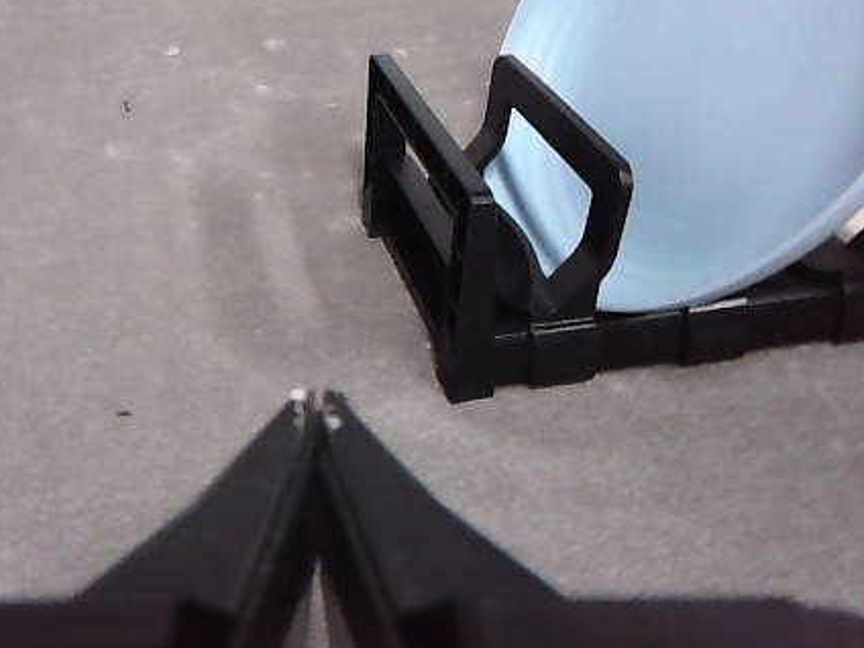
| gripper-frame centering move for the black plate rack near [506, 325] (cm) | 6 to the right and 7 down |
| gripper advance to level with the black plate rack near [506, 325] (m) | 0.17 |
